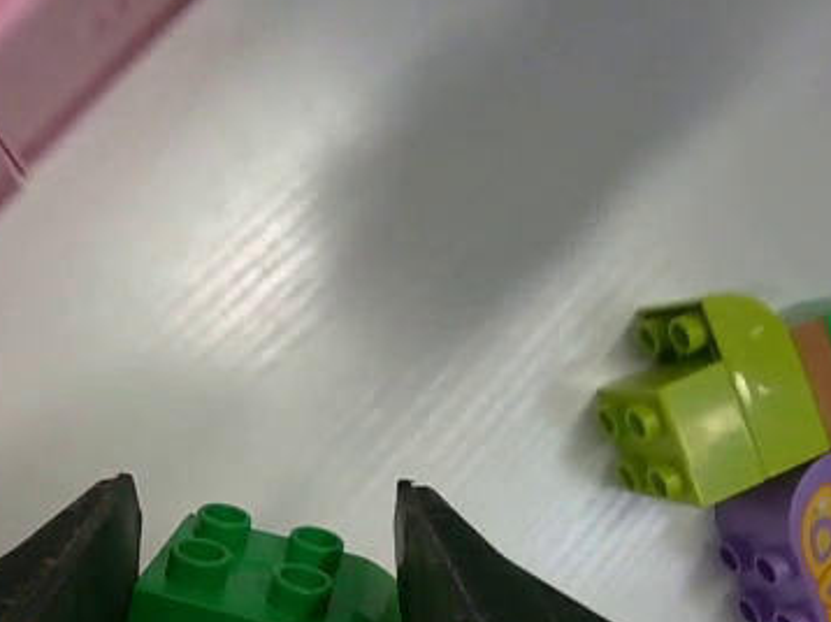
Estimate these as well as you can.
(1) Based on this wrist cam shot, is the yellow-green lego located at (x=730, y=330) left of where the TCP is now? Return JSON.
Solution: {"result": false}
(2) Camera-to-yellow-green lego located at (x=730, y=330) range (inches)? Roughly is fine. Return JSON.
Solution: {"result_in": 9}
